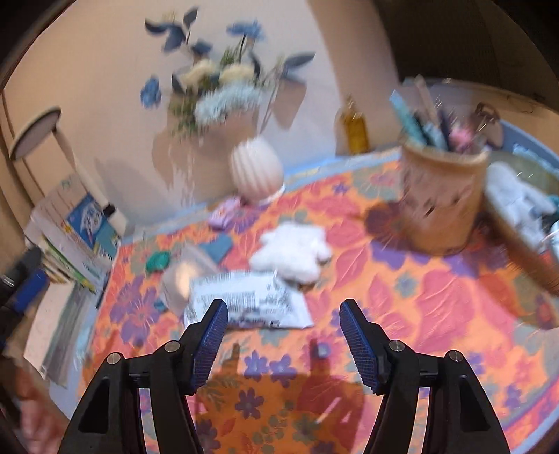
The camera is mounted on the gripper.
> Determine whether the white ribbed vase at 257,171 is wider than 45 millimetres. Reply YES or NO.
YES
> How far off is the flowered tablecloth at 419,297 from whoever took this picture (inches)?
6.9 inches
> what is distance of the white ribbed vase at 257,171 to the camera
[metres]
0.335 metres
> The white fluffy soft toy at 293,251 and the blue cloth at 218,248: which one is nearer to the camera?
the white fluffy soft toy
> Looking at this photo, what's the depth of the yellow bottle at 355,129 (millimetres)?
375 millimetres
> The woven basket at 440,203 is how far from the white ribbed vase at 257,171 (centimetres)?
27.2 centimetres
